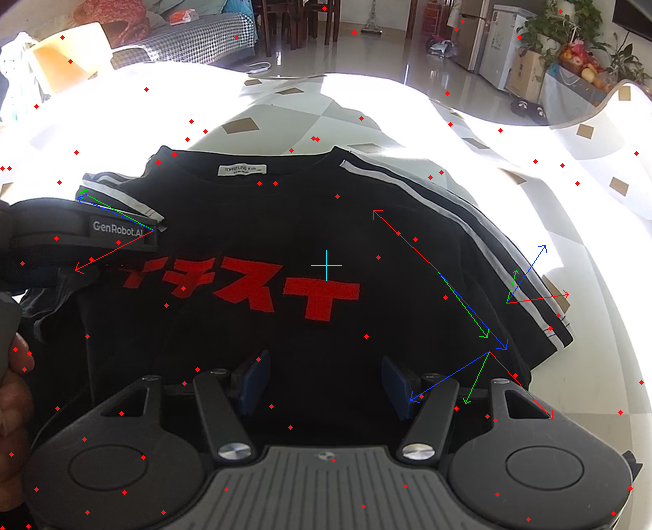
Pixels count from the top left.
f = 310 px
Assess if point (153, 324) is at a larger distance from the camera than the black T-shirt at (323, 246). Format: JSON {"estimate": false}
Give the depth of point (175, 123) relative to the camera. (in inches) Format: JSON {"estimate_in": 17.6}
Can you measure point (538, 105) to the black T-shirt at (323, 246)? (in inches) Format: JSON {"estimate_in": 78.9}
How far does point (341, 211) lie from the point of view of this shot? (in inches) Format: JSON {"estimate_in": 8.9}
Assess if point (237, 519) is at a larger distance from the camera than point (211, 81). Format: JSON {"estimate": false}
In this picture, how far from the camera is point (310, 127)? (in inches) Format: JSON {"estimate_in": 15.0}
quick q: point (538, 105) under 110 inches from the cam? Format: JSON {"estimate": true}
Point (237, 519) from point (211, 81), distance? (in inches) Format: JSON {"estimate_in": 29.9}
